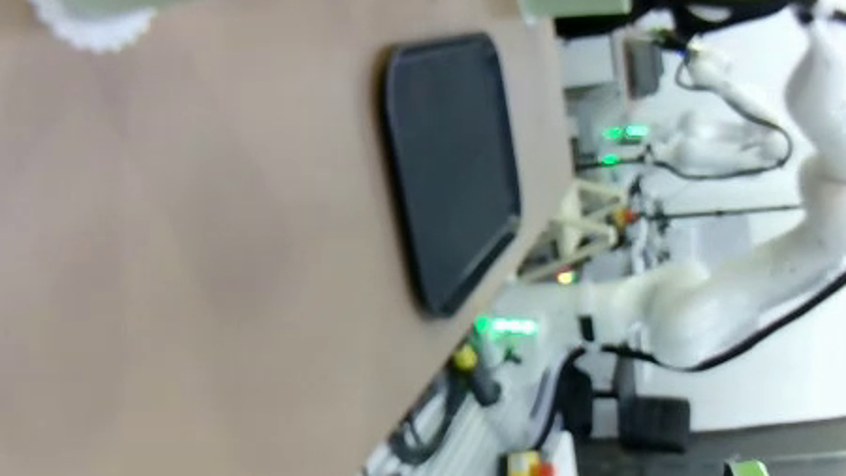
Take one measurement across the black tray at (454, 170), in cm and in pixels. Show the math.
True size ≈ 26.0 cm
Edge pixels: (434, 43), (472, 288)
Size in pixels = √((472 − 434)² + (288 − 43)²) = 248 px
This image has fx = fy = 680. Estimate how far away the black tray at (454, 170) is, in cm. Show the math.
Depth = focal length × true size ÷ size in pixels = 680 × 26.0 ÷ 248 = 71.3 cm
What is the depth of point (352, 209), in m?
0.534
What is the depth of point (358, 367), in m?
0.531
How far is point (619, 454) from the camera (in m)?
4.067
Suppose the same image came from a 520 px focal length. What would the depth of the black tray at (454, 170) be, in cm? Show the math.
Depth = focal length × true size ÷ size in pixels = 520 × 26.0 ÷ 248 = 54.5 cm
